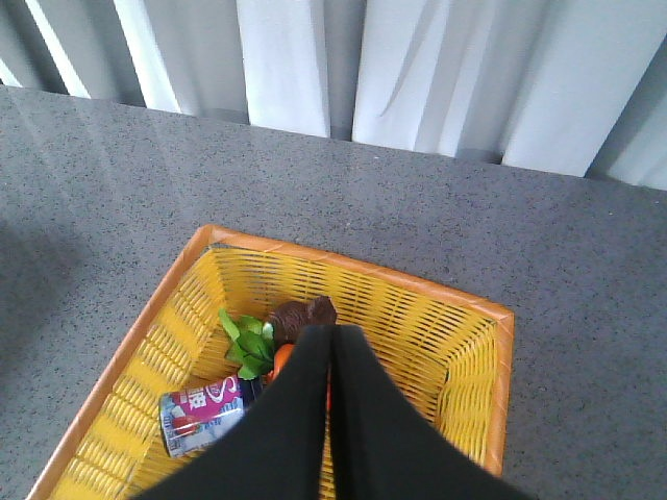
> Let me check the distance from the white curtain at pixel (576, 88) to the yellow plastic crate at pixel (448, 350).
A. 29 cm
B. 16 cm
A
